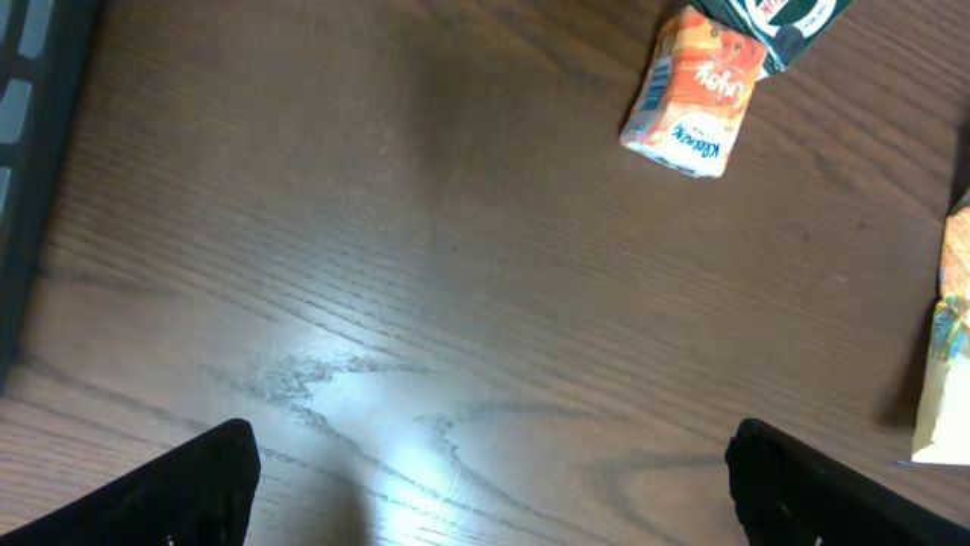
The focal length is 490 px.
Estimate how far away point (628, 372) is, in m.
0.30
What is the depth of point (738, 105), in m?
0.25
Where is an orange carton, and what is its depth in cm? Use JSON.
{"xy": [682, 128], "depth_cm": 25.1}
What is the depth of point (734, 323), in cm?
30.9
